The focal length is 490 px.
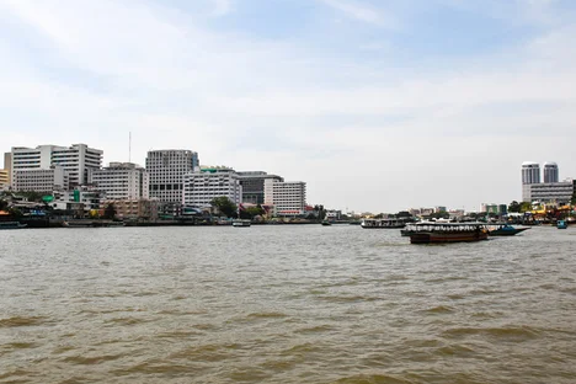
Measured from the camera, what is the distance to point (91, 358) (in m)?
8.90

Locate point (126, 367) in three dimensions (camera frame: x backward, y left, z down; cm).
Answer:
(-834, 277, 301)

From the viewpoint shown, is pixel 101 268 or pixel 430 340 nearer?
pixel 430 340

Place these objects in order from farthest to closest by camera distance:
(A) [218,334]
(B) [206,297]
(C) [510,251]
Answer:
(C) [510,251], (B) [206,297], (A) [218,334]

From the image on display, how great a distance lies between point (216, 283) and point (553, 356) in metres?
13.0

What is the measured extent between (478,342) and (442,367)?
6.77ft

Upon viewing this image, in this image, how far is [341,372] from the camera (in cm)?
791

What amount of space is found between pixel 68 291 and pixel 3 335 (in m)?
6.77

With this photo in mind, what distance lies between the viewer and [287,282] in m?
19.8

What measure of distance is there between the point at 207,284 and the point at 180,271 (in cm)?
549

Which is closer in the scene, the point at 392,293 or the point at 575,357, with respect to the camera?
the point at 575,357

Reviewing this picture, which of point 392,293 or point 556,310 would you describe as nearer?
point 556,310

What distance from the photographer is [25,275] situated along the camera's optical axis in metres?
22.5

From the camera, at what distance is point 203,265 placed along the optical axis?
27.4m

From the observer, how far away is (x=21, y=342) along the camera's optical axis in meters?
10.1

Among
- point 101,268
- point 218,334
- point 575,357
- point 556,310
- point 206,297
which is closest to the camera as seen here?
point 575,357

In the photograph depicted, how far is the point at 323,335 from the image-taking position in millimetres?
10471

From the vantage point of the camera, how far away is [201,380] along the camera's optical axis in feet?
24.8

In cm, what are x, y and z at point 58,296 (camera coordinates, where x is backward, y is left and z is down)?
(-1620, 762, 346)

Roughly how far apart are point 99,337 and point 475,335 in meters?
8.07

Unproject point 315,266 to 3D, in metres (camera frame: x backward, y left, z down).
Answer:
(-26.93, -1.53, 4.14)

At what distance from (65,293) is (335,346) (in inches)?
440

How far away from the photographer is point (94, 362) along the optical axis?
28.5 feet
